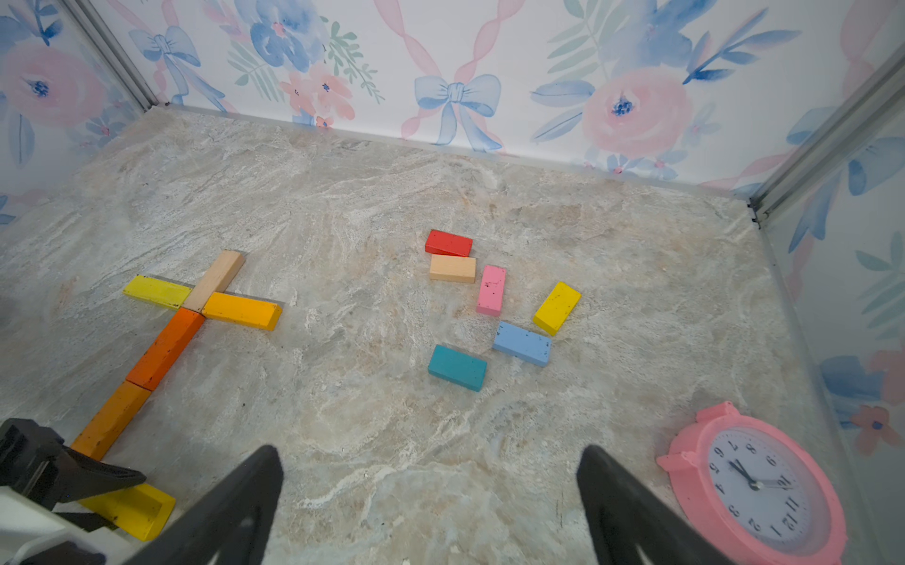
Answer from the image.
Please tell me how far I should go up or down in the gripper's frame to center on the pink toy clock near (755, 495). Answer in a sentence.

The gripper should go 7.4 inches down.

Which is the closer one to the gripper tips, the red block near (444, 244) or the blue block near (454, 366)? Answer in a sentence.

Closer one's the blue block.

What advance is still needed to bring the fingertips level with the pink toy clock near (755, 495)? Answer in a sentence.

I'd say 4.3 inches.

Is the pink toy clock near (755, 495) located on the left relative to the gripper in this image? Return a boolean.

false

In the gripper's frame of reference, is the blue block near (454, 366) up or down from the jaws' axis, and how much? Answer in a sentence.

It's 5.7 inches down in the gripper's frame.

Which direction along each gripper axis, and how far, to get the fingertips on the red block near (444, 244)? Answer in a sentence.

The gripper should go 0.5 inches right, 2.5 inches down and 13.9 inches forward.

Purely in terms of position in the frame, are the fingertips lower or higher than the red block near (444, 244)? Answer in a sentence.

In the frame, the fingertips appear lower than the red block near (444, 244).

